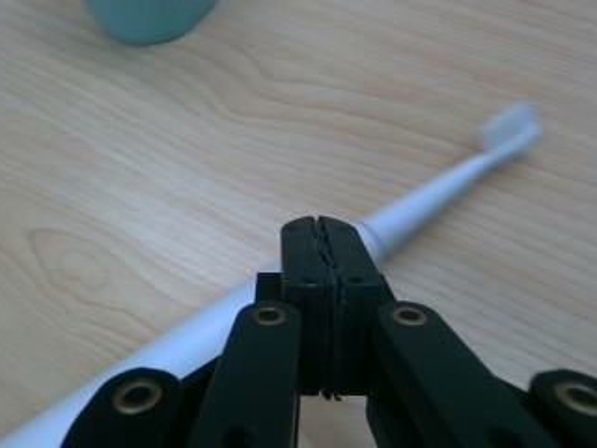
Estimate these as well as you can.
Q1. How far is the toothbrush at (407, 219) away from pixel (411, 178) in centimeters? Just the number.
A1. 2.1

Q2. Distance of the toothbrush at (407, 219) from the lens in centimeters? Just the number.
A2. 15.7

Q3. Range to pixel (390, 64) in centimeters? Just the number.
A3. 19.7

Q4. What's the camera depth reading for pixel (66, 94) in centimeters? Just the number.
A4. 20.2

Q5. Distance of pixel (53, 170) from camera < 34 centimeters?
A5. yes

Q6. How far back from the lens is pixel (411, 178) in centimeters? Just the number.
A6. 16.7

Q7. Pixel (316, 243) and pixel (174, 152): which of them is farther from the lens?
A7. pixel (174, 152)

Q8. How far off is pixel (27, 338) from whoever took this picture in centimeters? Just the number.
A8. 14.6

